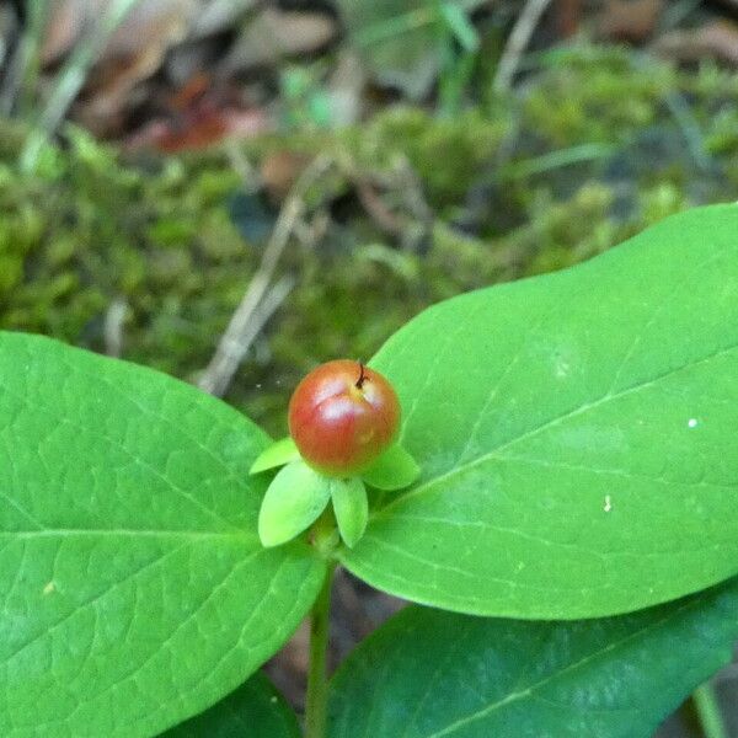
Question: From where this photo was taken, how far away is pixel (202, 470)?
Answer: 0.121 m or so.

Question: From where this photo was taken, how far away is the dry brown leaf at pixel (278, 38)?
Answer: 0.261 m or so.

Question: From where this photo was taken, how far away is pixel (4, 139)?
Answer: 0.195 m or so.

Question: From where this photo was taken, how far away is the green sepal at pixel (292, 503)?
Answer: 0.118 m or so.

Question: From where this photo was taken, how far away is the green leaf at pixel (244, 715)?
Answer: 0.126 m or so.

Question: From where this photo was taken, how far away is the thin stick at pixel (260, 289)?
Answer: 0.178 m or so.

